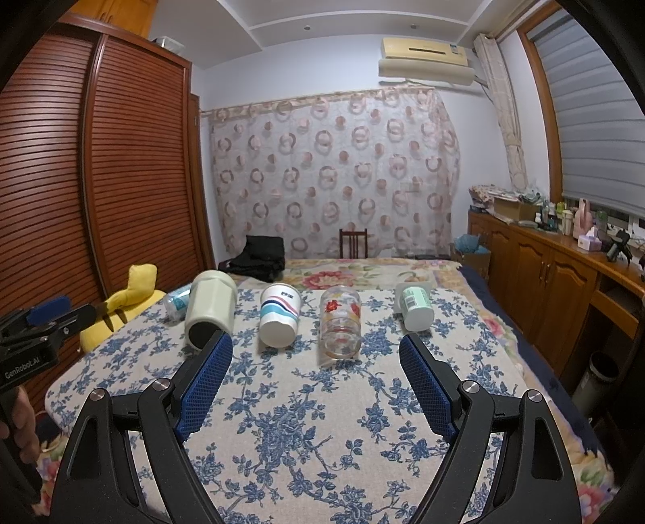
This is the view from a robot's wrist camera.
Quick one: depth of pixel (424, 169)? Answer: 185cm
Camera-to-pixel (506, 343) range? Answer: 62cm
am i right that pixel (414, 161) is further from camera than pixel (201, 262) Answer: Yes
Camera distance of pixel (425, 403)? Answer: 8cm
